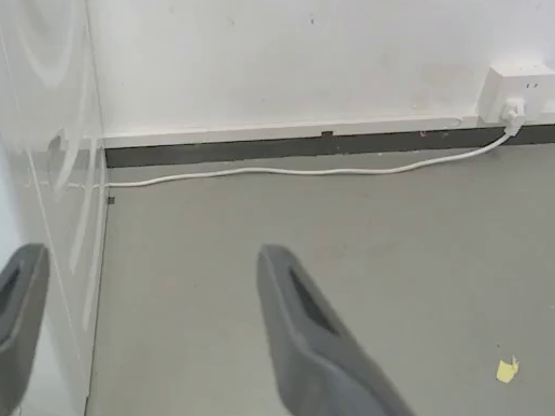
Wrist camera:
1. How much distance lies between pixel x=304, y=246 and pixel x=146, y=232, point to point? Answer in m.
Around 0.246 metres
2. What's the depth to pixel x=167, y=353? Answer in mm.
Around 655 millimetres
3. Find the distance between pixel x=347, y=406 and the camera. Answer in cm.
Around 7.8 centimetres
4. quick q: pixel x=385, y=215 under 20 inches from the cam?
No
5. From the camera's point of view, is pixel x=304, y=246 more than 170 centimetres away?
No
